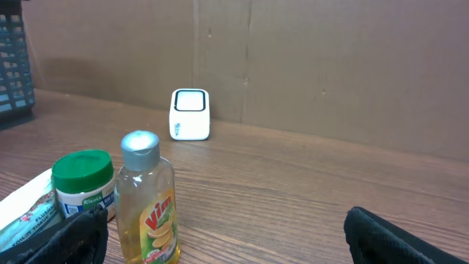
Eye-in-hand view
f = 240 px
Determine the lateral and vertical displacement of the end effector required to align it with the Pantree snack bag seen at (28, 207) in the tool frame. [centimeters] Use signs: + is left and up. +23.3, -12.0
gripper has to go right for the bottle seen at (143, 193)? Nope.
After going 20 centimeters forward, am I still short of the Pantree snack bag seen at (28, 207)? Nope.
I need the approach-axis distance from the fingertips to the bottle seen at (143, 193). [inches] 3.8
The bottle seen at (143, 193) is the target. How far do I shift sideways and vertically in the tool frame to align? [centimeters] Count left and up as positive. +7.9, -6.7
